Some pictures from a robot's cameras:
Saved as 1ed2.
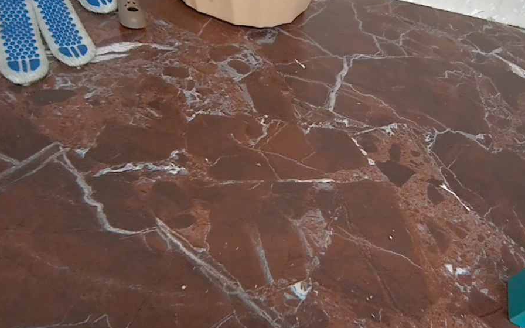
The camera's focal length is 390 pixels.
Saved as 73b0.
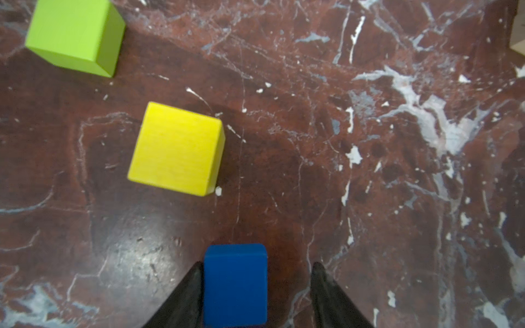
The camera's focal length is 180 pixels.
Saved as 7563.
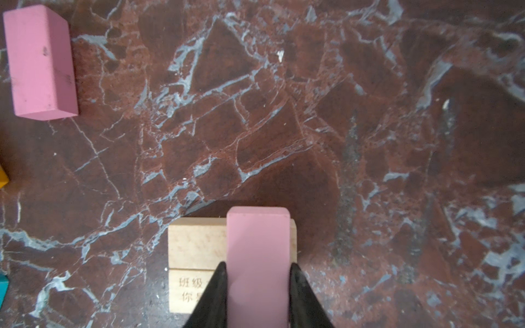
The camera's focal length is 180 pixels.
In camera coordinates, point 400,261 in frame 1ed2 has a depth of 256 millimetres.
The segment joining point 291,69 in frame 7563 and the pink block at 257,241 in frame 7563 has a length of 97 millimetres.
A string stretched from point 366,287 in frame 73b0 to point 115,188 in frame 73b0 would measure 150 millimetres.
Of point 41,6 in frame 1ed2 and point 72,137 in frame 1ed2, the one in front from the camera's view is point 72,137 in frame 1ed2.
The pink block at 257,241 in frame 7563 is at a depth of 82 millimetres.
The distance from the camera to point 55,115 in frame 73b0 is 96 millimetres.
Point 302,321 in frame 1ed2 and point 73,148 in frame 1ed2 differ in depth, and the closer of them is point 302,321 in frame 1ed2.
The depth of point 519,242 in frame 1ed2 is 289 millimetres.
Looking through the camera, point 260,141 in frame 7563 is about 119 millimetres away.
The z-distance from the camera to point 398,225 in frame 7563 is 114 millimetres.
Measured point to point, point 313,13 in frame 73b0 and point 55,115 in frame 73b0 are 157 millimetres apart.
